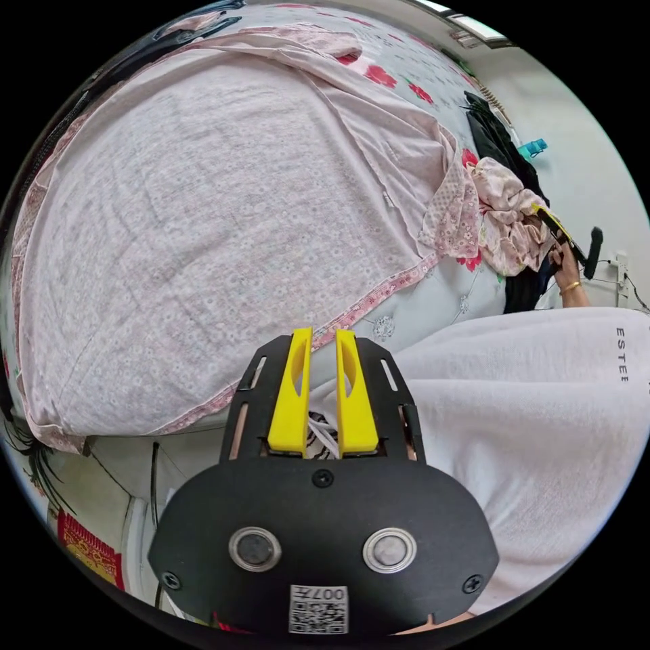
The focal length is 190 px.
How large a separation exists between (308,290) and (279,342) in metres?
0.109

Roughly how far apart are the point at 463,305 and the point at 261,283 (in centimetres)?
35.2

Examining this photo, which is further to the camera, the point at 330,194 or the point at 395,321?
the point at 395,321

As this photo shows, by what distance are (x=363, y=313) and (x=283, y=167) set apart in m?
0.197

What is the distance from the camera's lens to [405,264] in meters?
0.243

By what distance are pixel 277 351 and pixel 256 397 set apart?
30mm

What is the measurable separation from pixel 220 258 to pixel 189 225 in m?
0.052

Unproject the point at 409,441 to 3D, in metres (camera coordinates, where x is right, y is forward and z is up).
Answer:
(0.031, 0.062, -0.042)

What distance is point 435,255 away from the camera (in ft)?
0.867

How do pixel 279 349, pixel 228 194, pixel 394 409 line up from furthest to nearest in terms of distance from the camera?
pixel 228 194 → pixel 279 349 → pixel 394 409

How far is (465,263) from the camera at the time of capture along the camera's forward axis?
0.300 metres

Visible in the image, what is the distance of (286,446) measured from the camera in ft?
0.198

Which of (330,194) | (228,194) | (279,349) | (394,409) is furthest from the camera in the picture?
(330,194)

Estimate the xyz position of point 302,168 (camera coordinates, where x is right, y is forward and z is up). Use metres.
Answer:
(-0.029, 0.171, 0.185)

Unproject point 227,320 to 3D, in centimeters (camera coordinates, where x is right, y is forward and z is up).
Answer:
(-10.0, 17.7, 1.1)

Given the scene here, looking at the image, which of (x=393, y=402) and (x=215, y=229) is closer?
(x=393, y=402)

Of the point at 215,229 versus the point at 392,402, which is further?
the point at 215,229

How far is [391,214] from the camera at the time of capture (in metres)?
0.225

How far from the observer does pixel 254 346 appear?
0.628 feet

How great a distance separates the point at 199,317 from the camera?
16.6 centimetres

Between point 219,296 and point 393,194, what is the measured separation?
0.850ft

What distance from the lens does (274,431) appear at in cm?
6.4

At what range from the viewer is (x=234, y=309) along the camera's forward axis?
17.8 cm
